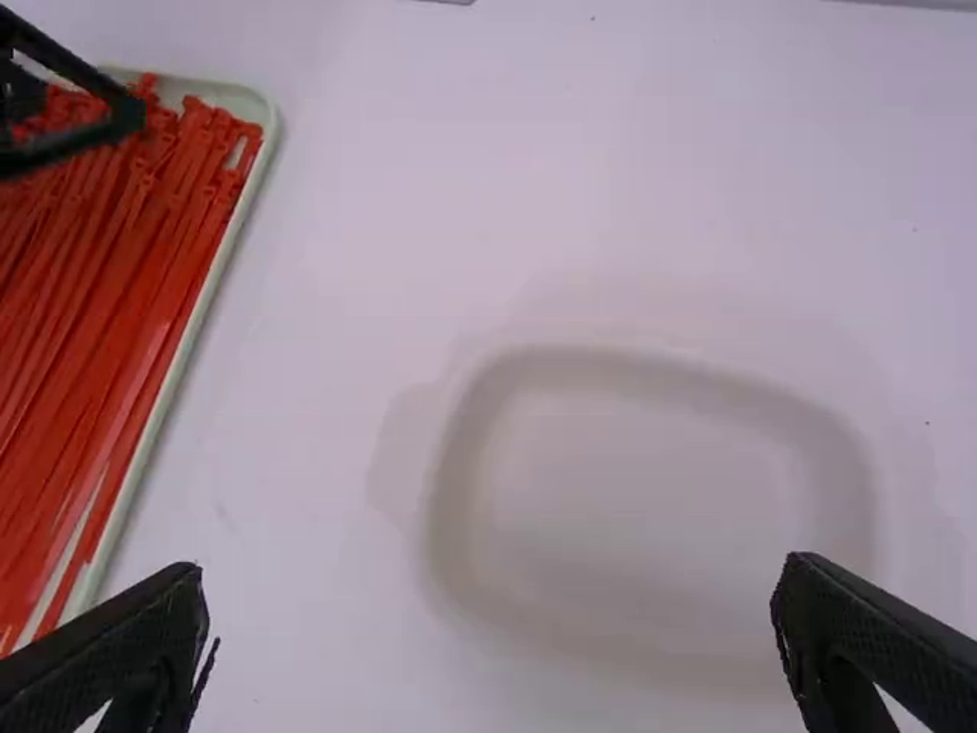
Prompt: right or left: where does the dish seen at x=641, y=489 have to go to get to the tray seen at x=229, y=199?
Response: left

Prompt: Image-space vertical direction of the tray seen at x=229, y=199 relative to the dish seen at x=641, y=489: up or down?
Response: up

